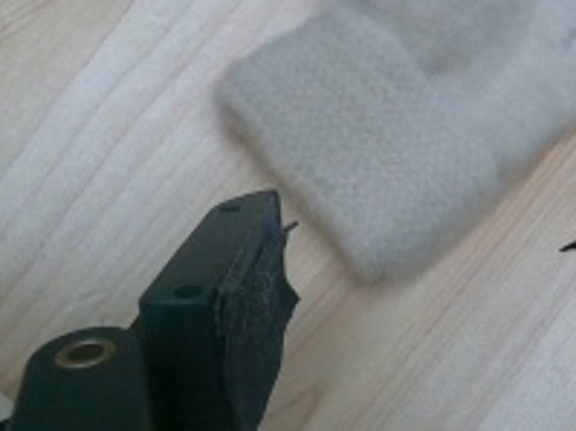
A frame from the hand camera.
Estimate the real-world distance between the surface at (123, 305) and the surface at (73, 24). I need it in cm. Digits only.
8.7

Estimate the camera's range to the surface at (123, 305). I need it in cm. Digits only.
18.0

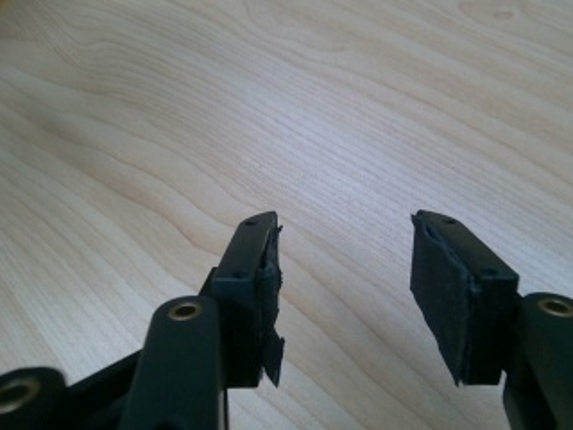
Estimate the real-world distance between the surface at (153, 180) and the surface at (511, 325). I need it in cm. Digits only.
16.8

Estimate the camera's range to the surface at (94, 203). I need it in cm. Digits only.
19.4

